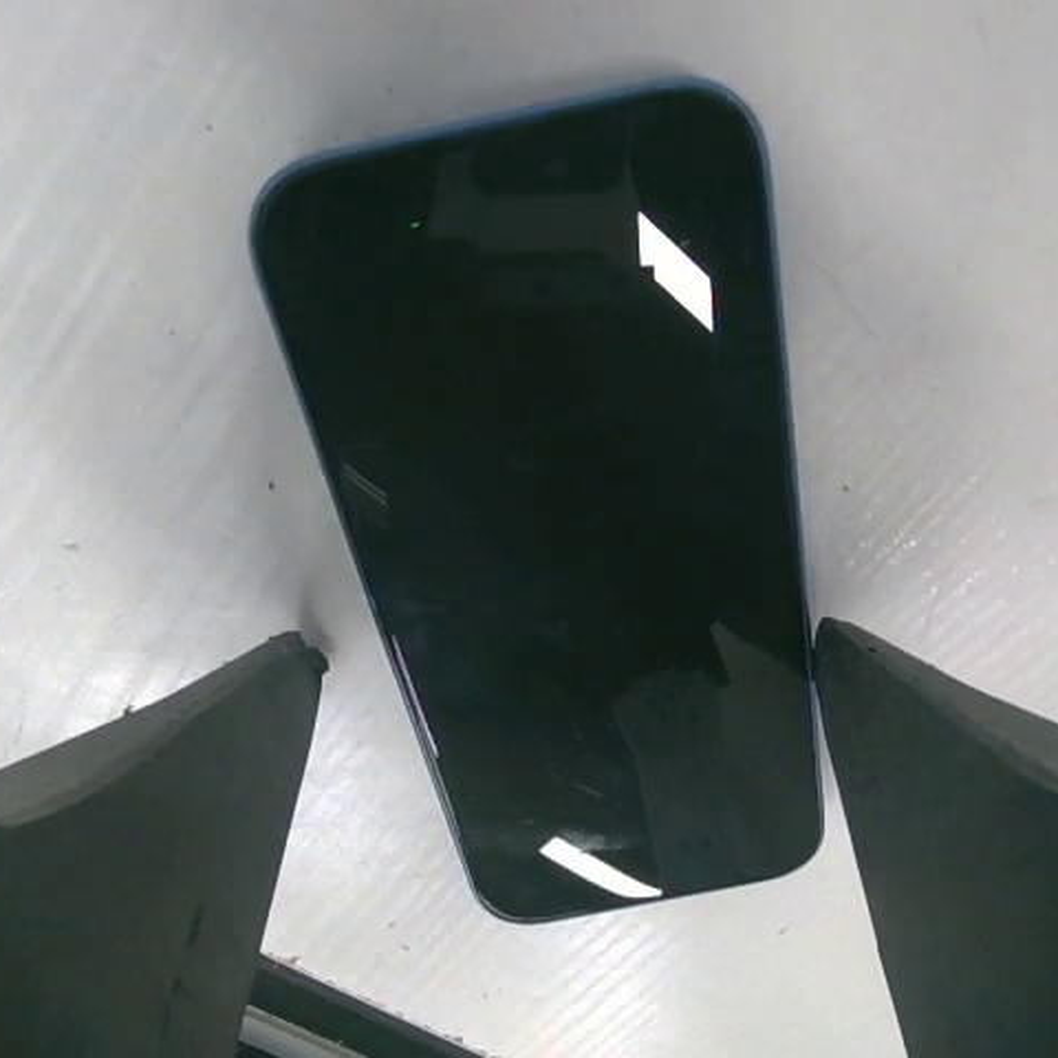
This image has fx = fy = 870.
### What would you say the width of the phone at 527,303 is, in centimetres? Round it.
7 centimetres

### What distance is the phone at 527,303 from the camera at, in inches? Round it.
5 inches

